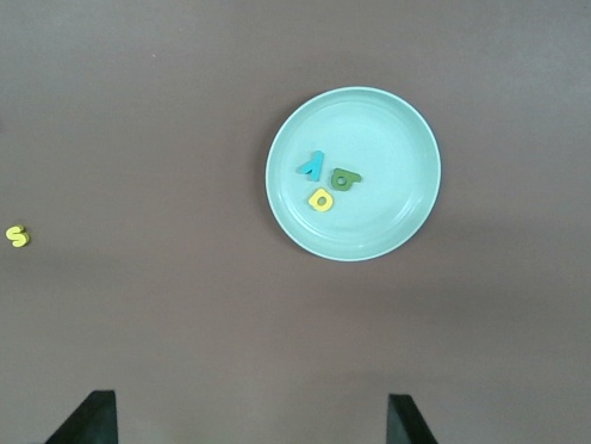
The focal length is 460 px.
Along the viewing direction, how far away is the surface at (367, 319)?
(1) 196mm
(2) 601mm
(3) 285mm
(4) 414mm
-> 2
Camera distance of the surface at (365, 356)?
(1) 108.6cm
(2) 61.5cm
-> 2
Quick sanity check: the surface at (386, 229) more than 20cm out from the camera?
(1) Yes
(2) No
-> 1
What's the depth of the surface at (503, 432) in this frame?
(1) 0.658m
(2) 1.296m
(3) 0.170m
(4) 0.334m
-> 1
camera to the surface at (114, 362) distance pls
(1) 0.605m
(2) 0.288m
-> 1
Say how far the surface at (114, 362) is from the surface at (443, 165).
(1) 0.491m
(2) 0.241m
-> 1
